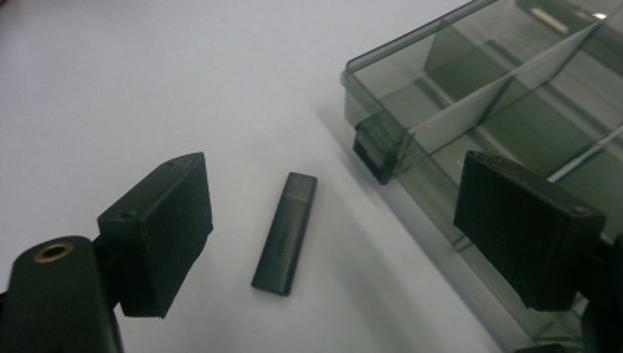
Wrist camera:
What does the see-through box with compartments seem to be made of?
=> clear plastic
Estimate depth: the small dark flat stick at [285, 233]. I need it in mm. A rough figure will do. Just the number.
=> 154
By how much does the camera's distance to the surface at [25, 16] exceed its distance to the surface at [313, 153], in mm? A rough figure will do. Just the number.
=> 64
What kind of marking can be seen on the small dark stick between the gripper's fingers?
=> It has faint lettering on its face.
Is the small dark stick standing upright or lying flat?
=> It is lying flat on the white surface.
